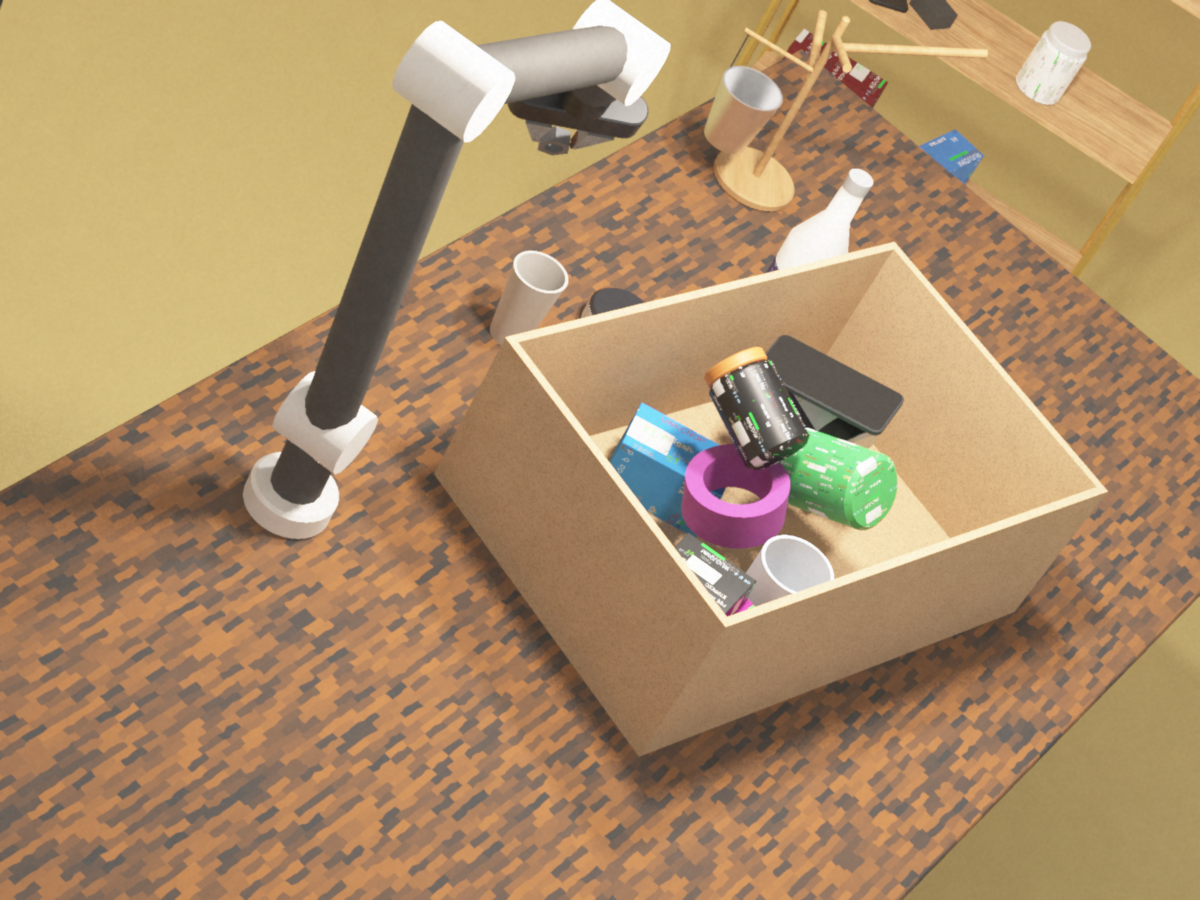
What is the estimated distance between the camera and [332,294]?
4.243m

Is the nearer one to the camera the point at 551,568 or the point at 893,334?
the point at 551,568

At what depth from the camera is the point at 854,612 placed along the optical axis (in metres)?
2.928

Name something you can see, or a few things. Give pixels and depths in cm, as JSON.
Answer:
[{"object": "cup", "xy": [528, 294], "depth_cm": 315.8}, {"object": "phone", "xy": [834, 385], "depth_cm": 312.3}]

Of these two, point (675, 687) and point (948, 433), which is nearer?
point (675, 687)

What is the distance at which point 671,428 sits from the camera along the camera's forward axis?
3.122m

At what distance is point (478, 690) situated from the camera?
2.855m

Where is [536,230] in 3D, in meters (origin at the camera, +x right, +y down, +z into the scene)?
(-0.077, -0.267, 3.391)

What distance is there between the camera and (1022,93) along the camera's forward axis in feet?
13.974

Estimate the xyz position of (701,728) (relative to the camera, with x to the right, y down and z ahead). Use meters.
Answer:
(0.107, 0.293, 2.926)

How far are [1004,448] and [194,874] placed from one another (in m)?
1.125

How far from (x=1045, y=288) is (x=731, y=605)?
41.64 inches

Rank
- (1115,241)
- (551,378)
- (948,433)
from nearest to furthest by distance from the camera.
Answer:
(551,378)
(948,433)
(1115,241)

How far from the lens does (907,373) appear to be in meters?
3.294

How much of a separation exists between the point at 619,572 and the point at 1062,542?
60.1cm

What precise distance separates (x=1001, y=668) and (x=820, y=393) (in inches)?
15.22

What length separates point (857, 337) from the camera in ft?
10.967

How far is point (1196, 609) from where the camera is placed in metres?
4.542
